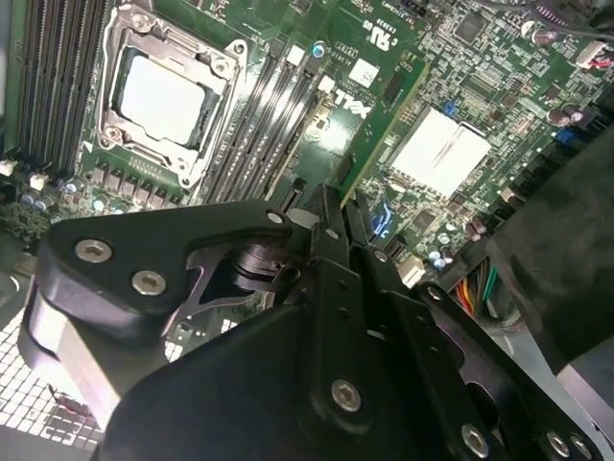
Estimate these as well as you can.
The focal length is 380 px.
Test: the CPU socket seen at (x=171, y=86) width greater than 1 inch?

yes

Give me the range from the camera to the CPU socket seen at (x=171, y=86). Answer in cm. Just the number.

21.6

